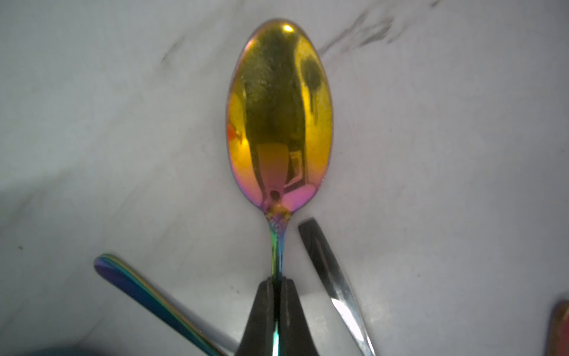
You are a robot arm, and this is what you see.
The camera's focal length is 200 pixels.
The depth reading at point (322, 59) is 8.9 centimeters.
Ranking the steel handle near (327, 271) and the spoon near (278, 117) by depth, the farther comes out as the steel handle.
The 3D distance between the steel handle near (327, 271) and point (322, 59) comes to 9.1 centimeters.
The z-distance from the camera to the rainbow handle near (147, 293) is 9.9 centimeters.
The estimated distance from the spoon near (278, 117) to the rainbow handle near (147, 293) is 10.2 centimeters.
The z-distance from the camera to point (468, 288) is 9.4 centimeters.
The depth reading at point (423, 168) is 9.1 centimeters.
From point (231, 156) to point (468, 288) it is 12.4 centimeters.
